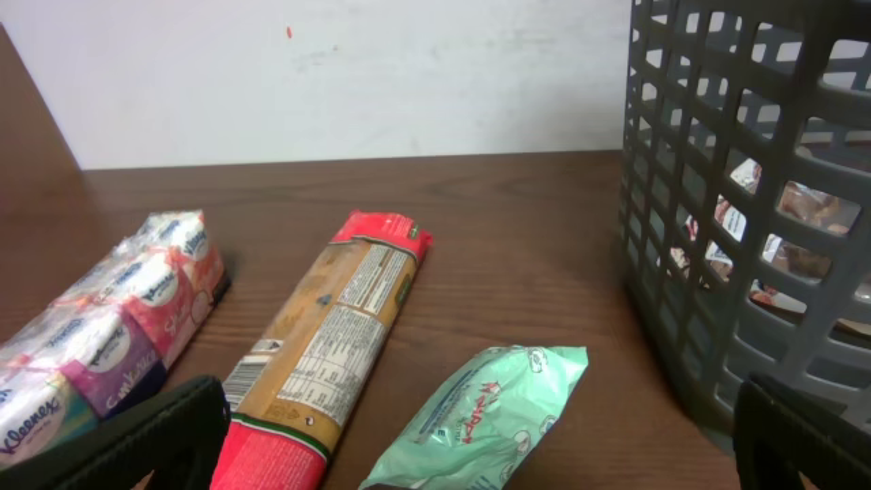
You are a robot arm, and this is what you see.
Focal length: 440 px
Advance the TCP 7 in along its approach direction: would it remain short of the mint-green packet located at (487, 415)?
No

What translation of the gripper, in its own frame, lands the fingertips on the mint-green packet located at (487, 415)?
Right: 2.6 cm, down: 10.4 cm and forward: 9.2 cm

